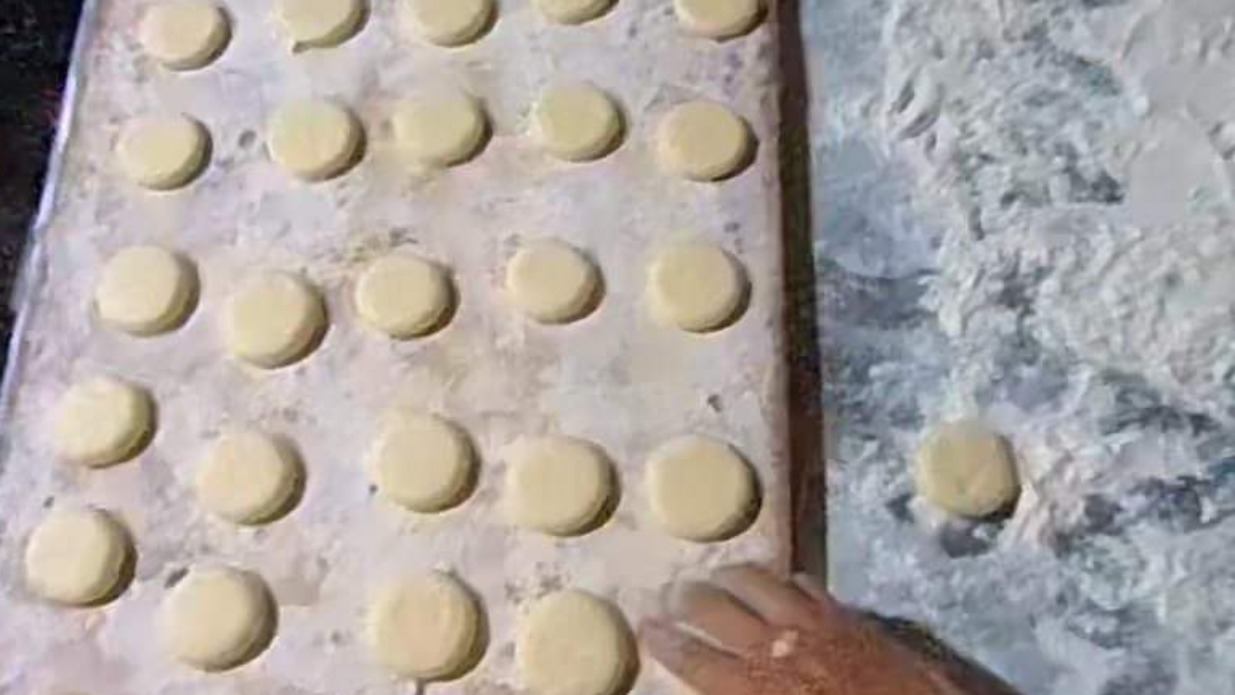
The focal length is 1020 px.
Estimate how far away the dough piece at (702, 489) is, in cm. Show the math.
Edges: (643, 488), (760, 488)
Physical size ≈ 5.8 cm
Size in pixels = 760 - 643 = 117 px
Depth = focal length × physical size / size in pixels = 1020 × 5.8 / 117 = 50.6 cm
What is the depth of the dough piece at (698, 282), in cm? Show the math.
Edges: (645, 287), (750, 287)
Physical size ≈ 5.5 cm
Size in pixels = 750 - 645 = 105 px
Depth = focal length × physical size / size in pixels = 1020 × 5.5 / 105 = 53.4 cm
